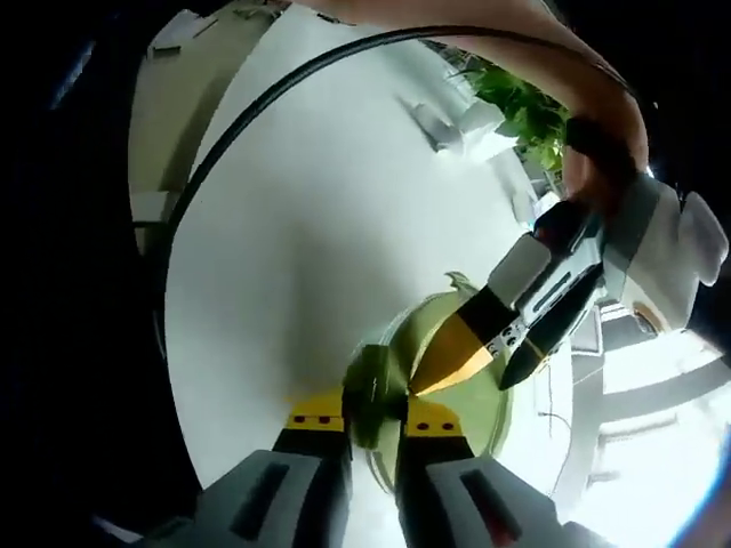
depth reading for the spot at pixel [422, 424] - 0.081 m
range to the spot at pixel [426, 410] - 0.090 m
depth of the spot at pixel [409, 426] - 0.079 m
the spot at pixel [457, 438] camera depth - 0.070 m
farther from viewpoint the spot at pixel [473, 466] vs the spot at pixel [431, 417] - The spot at pixel [431, 417]
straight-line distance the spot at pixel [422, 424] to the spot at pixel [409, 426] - 0.006 m
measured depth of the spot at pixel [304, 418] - 0.079 m
